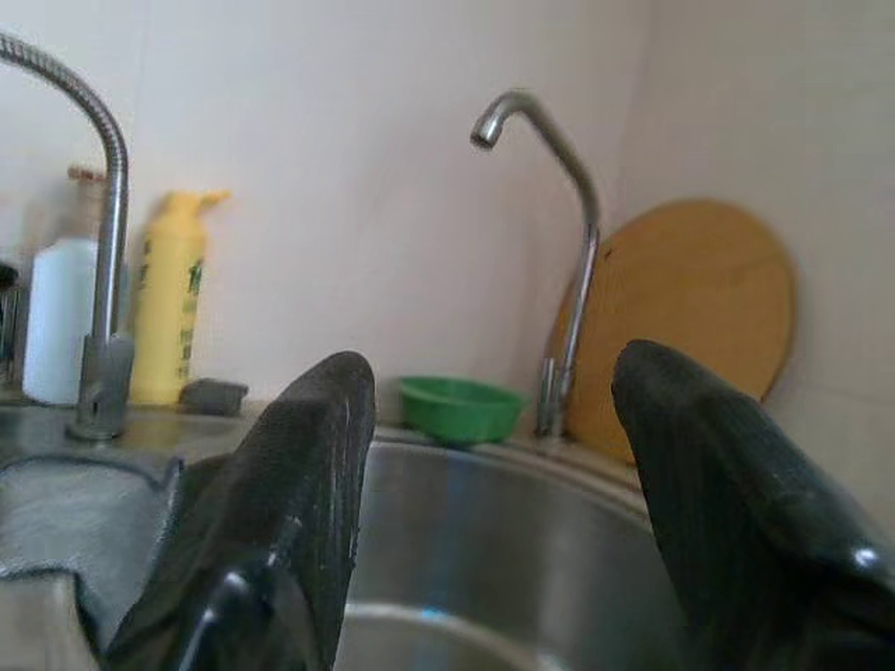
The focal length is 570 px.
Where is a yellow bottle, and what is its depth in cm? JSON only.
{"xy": [164, 315], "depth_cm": 49.6}
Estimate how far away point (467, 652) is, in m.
0.483
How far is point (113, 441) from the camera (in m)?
0.407
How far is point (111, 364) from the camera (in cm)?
42.8
